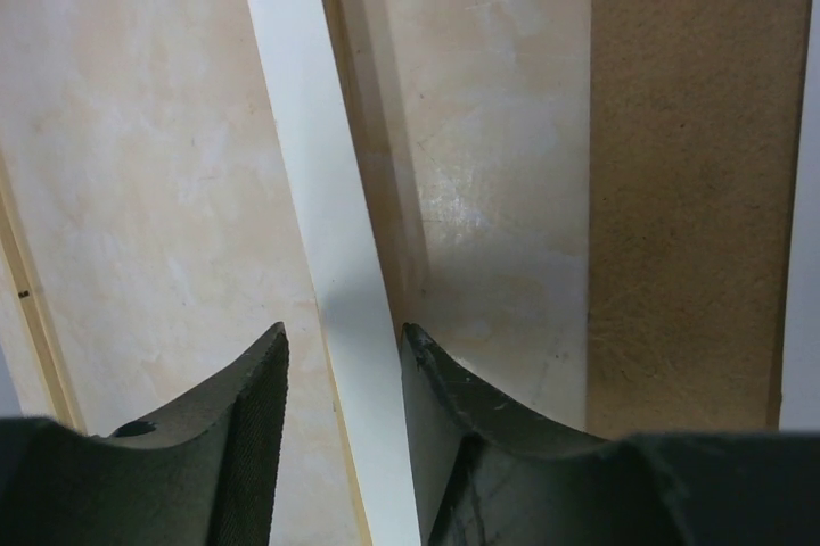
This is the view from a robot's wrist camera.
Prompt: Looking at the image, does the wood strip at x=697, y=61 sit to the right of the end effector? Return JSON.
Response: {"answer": true}

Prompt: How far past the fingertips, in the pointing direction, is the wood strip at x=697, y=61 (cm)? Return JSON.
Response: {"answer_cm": 0.9}

